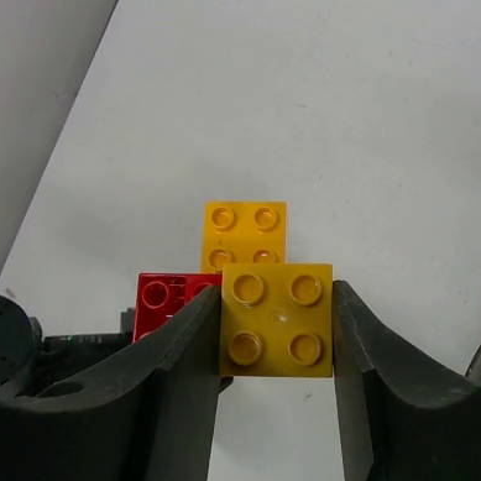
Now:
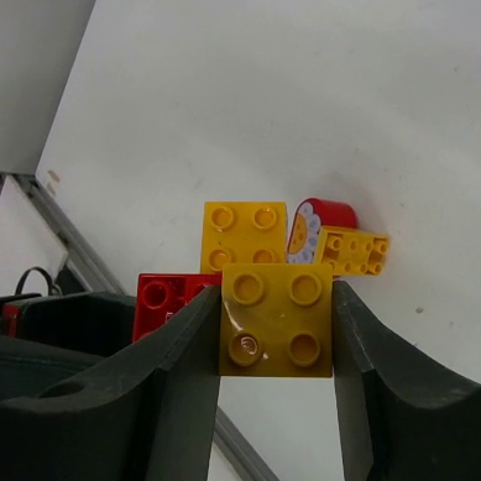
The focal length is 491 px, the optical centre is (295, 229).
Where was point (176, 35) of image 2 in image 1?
[119, 167]
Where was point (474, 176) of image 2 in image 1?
[339, 252]
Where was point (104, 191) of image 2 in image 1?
[55, 300]
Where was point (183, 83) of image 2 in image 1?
[125, 204]
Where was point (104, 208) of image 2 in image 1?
[54, 315]
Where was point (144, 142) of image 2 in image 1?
[91, 255]
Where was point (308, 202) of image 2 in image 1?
hidden
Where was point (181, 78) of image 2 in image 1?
[123, 200]
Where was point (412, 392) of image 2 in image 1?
on the gripper
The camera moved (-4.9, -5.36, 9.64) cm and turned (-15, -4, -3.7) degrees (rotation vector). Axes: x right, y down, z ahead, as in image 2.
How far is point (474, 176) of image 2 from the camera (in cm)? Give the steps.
Match in image 1: (339, 252)
Lens distortion: small
Corrected for the turn = (339, 252) rotated by (15, 4, 3.7) degrees = (378, 126)
Parallax in x = 378 - 474 = -96 px
Pixels from centre = 378 - 295 = 83 px
Depth = (focal length × move right - pixels from centre × move ahead) / parallax = (491 × (-4.9) - 83 × 9.64) / (-96) = (-2405.9 - 800.12) / (-96) = -3206.02 / (-96) = 33.4 cm
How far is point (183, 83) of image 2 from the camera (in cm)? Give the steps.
Match in image 1: (125, 204)
Lens distortion: small
Corrected for the turn = (125, 204) rotated by (15, 4, 3.7) degrees = (161, 62)
Parallax in x = 161 - 183 = -22 px
Pixels from centre = 161 - 295 = -134 px
Depth = (focal length × move right - pixels from centre × move ahead) / parallax = (491 × (-4.9) - (-134) × 9.64) / (-22) = (-2405.9 - (-1291.76)) / (-22) = -1114.14 / (-22) = 50.6 cm
